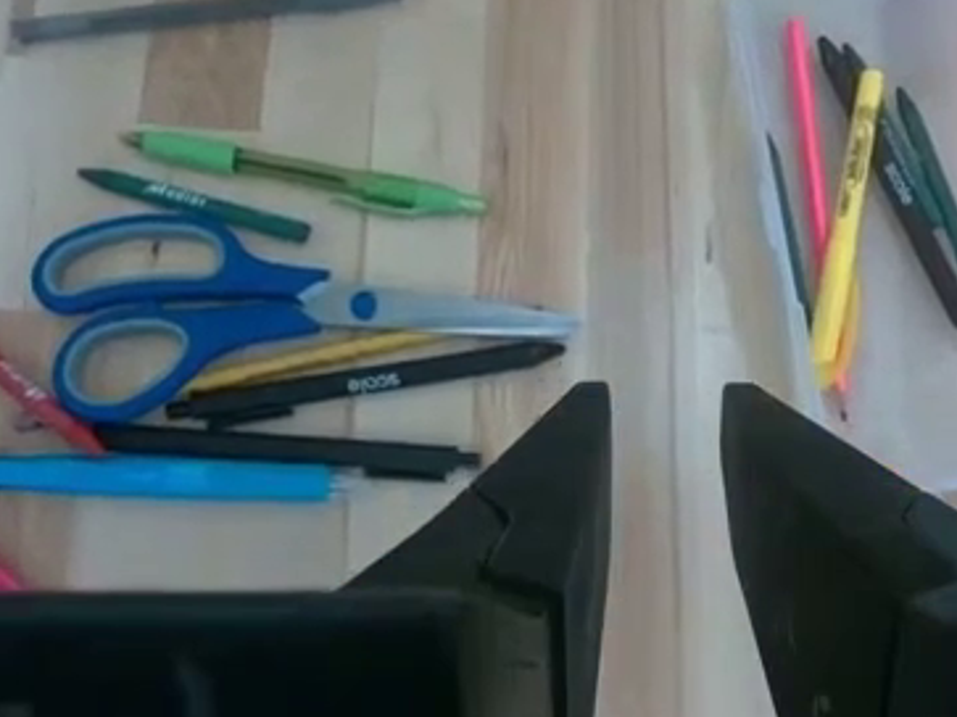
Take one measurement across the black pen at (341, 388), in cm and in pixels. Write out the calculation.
Real span ≈ 14.1 cm
Endpoints: (172, 416), (560, 354)
Span in the image = √((560 - 172)² + (416 - 354)²) = 393 px
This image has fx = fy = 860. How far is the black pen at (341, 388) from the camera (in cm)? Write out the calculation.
Distance from the camera = focal length × real span / span in the image = 860 × 14.1 / 393 = 30.9 cm
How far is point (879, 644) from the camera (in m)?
0.062
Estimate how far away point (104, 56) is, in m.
0.334
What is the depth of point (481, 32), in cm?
35.8
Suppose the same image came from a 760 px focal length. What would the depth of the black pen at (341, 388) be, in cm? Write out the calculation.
Distance from the camera = focal length × real span / span in the image = 760 × 14.1 / 393 = 27.3 cm
